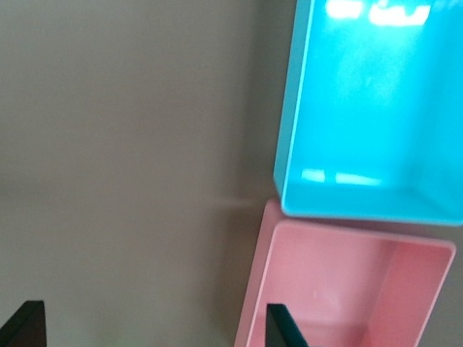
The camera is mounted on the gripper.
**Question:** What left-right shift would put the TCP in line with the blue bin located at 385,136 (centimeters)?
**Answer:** From here, 25.6 cm right.

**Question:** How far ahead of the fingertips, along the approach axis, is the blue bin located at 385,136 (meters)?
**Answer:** 0.293 m forward.

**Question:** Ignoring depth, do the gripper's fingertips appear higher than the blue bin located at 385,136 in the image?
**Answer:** No.

